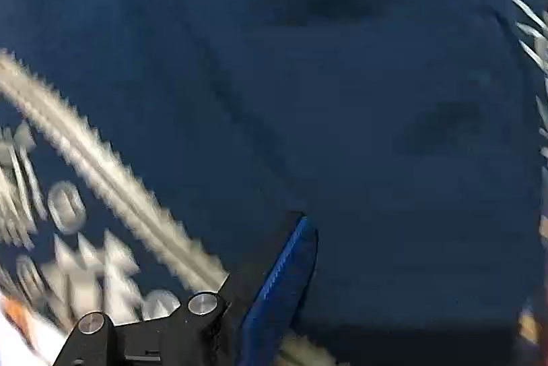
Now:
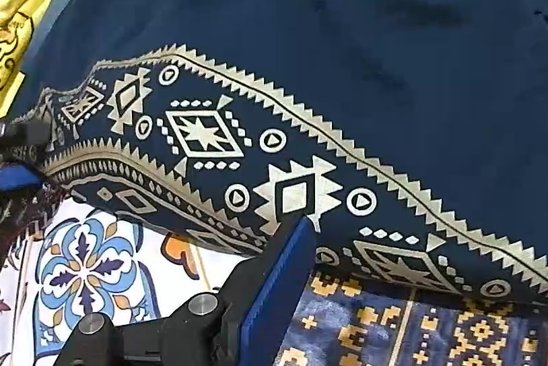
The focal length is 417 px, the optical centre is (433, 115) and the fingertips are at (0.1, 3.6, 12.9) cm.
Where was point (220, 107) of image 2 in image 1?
[21, 151]
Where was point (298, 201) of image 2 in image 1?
[93, 300]
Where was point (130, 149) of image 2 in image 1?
out of view
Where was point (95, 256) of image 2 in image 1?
out of view
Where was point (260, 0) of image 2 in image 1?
out of view
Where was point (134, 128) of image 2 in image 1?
out of view
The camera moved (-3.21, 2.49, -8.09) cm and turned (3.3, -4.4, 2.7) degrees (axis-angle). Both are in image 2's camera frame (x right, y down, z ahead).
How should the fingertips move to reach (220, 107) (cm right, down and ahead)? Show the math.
Same point in image 1: (21, 151)
Lens distortion: too large to triangulate
Estimated depth ≈ 17.7 cm
Right of the camera ≈ -9.9 cm
Down from the camera ≈ -0.4 cm
Offset = (right, down, depth) − fingertips = (-9.9, -0.4, 17.7) − (0.1, 3.6, 12.9) = (-10.0, -4.0, 4.8) cm
Would closing now pinch that exact spot? no
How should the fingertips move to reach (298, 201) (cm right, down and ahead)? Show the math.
Same point in image 1: (93, 300)
Lens distortion: too large to triangulate
Estimated depth ≈ 16.2 cm
Right of the camera ≈ -5.5 cm
Down from the camera ≈ 3.5 cm
Offset = (right, down, depth) − fingertips = (-5.5, 3.5, 16.2) − (0.1, 3.6, 12.9) = (-5.6, -0.1, 3.3) cm
Would closing now pinch that exact spot? no
